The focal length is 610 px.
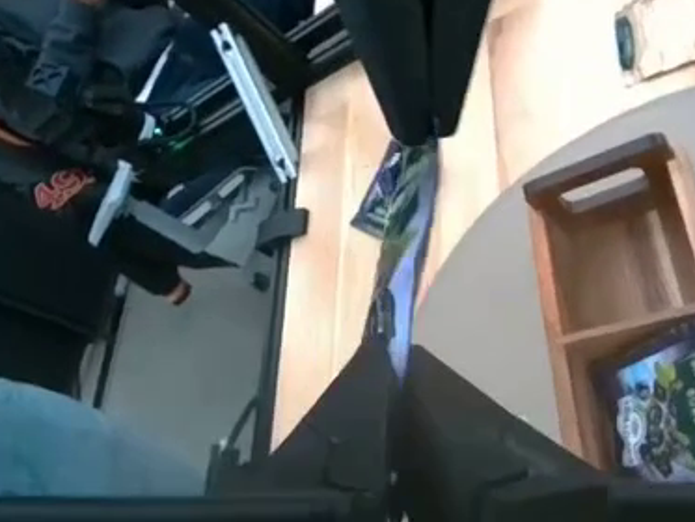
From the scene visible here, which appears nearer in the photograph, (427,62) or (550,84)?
(427,62)

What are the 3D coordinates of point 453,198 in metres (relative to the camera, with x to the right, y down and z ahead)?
(0.076, -0.045, 0.435)

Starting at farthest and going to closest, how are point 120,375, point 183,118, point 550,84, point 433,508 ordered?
1. point 120,375
2. point 183,118
3. point 550,84
4. point 433,508

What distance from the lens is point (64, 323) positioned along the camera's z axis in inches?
85.07

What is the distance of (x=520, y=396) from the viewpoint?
1.121 feet

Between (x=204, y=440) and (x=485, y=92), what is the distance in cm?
144.8

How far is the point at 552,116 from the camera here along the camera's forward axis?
0.407 m

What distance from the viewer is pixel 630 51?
387 millimetres

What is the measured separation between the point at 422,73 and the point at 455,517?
2.59 inches

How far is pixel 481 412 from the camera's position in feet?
0.252

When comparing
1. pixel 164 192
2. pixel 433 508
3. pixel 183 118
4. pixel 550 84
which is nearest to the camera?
pixel 433 508

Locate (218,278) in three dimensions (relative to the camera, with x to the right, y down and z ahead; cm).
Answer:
(-41.6, 5.7, 193.8)

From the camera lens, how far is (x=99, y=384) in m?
2.147

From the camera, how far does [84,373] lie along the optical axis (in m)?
2.178

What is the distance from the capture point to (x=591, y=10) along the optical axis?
42.2 cm

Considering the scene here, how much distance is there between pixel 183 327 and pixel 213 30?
4.985 feet

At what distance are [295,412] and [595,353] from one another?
237mm

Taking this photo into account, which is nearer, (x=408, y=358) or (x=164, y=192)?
(x=408, y=358)

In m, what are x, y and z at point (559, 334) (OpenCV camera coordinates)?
(0.101, 0.035, 0.289)

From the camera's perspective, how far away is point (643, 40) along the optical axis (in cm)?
38.4

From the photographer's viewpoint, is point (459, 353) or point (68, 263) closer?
point (459, 353)

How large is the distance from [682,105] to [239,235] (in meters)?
1.327

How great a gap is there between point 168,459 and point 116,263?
73.4cm
